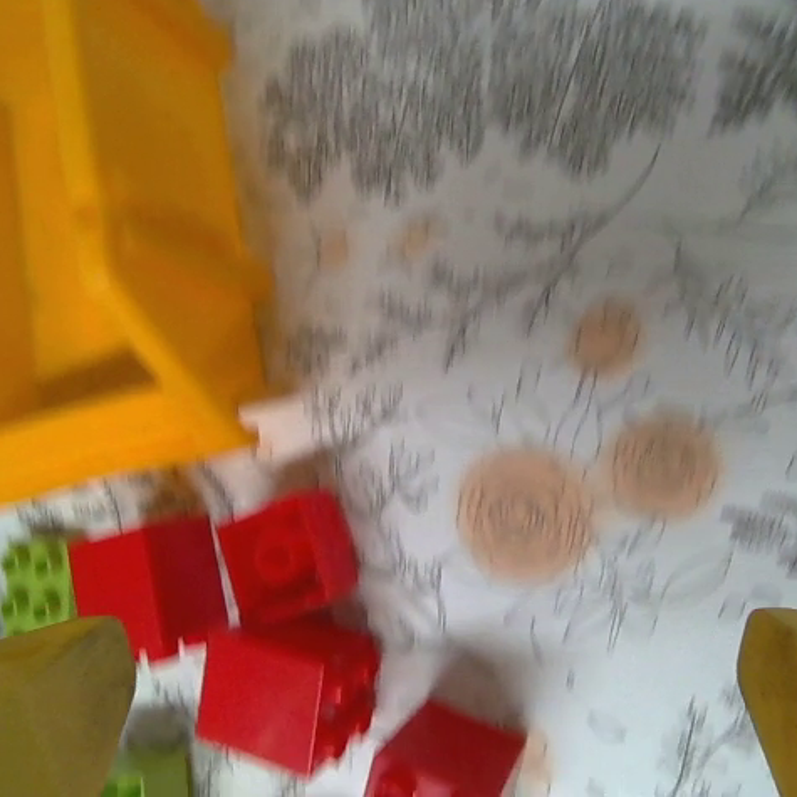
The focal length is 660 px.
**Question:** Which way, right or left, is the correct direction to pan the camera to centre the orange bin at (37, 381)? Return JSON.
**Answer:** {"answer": "left"}

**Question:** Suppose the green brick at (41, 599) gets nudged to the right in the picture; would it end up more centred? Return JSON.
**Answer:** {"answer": "yes"}

